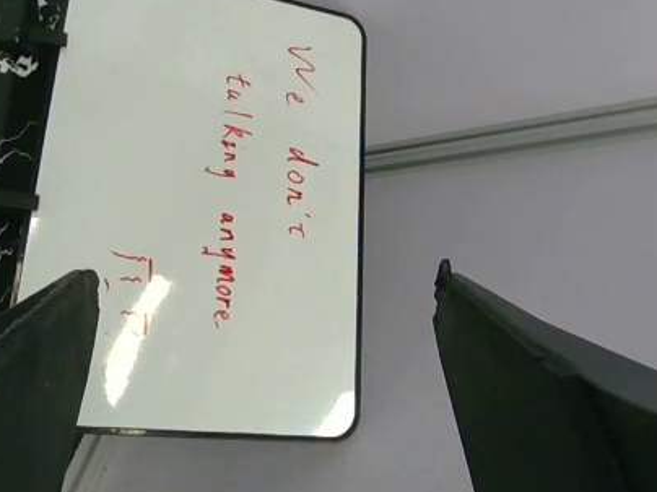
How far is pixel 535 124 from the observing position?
0.697 metres

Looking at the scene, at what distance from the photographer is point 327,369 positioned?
0.566m

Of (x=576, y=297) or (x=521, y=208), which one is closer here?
(x=576, y=297)

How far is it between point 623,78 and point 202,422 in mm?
513

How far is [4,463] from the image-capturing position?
94mm

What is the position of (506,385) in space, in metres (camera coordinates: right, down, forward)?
(0.028, 0.022, 0.106)

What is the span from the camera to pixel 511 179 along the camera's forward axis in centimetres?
68.9

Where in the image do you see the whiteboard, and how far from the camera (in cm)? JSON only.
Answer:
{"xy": [215, 94], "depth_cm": 57.3}

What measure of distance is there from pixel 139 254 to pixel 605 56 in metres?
0.477

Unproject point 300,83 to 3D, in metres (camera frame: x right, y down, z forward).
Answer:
(-0.028, -0.159, 0.612)

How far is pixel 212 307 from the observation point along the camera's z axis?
536mm

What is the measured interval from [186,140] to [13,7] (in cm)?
18.7

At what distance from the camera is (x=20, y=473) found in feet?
0.328

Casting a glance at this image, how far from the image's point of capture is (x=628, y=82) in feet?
2.108

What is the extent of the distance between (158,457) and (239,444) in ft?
0.294

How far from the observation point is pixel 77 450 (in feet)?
1.854

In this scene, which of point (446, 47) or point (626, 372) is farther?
point (446, 47)
